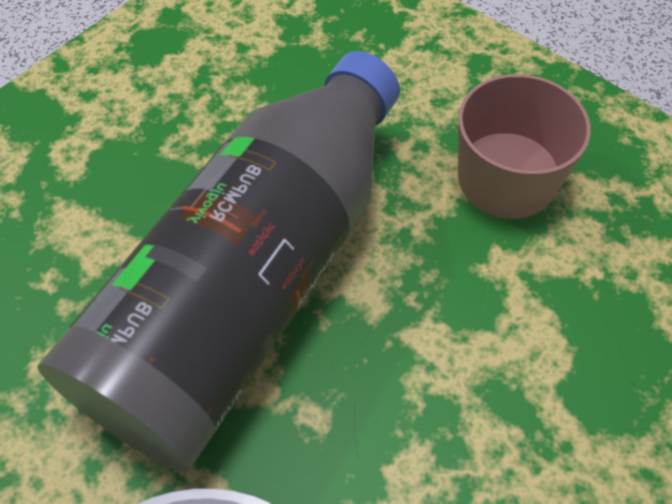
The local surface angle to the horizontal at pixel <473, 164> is 83 deg.
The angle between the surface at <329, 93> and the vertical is 63 deg.
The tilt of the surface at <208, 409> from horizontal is 71 deg.
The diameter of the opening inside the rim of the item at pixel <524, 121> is 5.0 centimetres.
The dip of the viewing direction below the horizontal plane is 58 deg.
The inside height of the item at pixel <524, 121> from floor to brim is 3.2 centimetres.
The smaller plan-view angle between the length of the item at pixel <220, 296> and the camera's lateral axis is 60 deg.
